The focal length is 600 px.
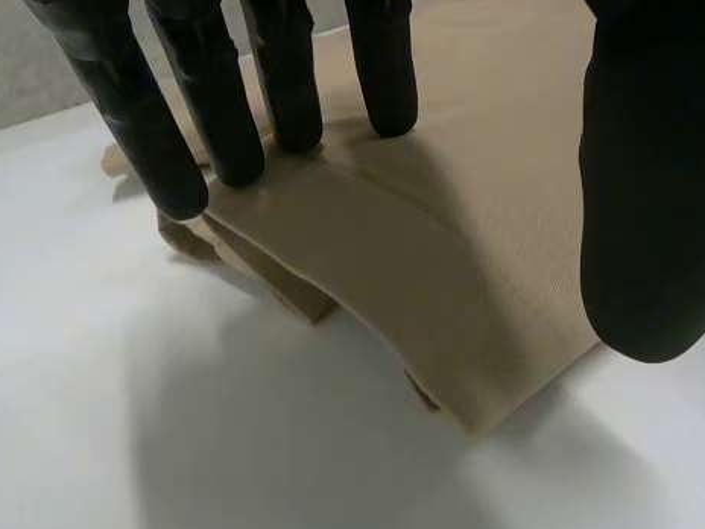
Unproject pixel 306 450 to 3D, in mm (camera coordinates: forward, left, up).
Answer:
(270, 21, -85)

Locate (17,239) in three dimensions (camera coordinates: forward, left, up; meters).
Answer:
(0.465, 0.255, 0.019)

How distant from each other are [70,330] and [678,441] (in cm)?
33.5

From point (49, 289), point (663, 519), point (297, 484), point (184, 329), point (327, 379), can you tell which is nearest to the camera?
point (663, 519)

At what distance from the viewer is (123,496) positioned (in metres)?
0.271

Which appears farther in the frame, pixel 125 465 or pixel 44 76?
pixel 44 76

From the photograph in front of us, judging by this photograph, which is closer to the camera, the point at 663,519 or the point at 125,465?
the point at 663,519

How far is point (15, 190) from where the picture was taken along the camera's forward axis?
1.747 ft

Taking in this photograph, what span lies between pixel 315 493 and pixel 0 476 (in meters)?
0.160

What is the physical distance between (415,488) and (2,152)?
55.0 centimetres

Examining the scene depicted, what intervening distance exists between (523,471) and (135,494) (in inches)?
6.78

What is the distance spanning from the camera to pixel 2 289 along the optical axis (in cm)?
41.5

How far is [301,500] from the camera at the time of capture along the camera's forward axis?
0.825 feet

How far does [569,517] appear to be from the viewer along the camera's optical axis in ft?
0.734

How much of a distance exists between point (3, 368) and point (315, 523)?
0.221 m

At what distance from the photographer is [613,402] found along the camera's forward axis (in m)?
0.259

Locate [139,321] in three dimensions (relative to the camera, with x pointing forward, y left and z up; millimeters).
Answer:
(364, 128, -35)

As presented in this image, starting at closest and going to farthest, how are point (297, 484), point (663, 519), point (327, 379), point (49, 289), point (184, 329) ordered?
point (663, 519)
point (297, 484)
point (327, 379)
point (184, 329)
point (49, 289)

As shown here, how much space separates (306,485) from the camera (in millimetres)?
257

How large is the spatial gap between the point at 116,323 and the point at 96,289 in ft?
0.140

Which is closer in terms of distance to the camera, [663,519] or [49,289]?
[663,519]

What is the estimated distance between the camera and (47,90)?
26.38 inches

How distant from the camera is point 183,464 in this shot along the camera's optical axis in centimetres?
27.8
